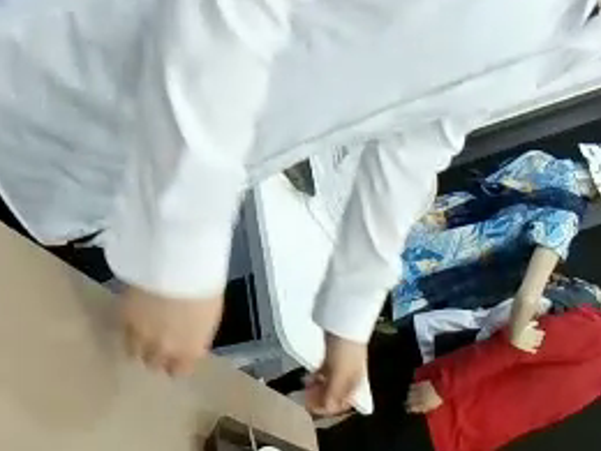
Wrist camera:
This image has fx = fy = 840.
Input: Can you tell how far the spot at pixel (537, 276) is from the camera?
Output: 206.0 cm
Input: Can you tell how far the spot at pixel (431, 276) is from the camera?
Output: 215.9 cm
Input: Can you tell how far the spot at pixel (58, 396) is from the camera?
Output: 69.5 cm
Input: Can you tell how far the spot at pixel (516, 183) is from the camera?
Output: 211.3 cm
